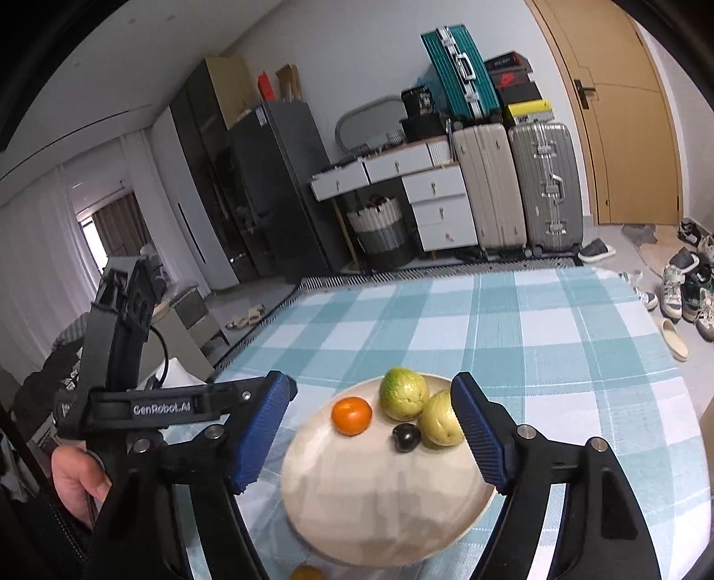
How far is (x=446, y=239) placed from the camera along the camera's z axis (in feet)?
5.327

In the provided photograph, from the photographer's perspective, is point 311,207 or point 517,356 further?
point 311,207

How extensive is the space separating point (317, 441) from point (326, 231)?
74.22 inches

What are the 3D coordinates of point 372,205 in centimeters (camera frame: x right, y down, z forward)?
(1.6, -69.2, 175.5)

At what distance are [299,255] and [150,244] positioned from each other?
2647 mm

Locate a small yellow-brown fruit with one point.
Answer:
(307, 572)

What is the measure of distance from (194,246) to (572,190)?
3.698 metres

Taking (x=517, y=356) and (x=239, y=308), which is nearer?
(x=517, y=356)

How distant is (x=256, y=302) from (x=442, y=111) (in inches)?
80.92

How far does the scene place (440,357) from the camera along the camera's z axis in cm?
33.8

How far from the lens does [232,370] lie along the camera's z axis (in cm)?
48.0

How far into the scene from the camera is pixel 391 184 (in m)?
1.707

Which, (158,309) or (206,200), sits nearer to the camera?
(158,309)

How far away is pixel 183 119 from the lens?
1.846 metres

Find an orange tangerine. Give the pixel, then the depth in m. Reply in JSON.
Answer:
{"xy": [351, 415], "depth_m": 0.259}

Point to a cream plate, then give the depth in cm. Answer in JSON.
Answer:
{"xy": [379, 500], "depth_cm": 19.6}

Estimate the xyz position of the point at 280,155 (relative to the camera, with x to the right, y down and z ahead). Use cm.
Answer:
(-63.4, -108.9, 164.7)

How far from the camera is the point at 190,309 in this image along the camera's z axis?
1.420m

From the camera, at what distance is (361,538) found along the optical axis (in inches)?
6.30

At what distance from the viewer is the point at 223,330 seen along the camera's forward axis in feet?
6.520

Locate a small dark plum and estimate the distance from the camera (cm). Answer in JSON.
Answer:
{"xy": [406, 437], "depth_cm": 22.8}
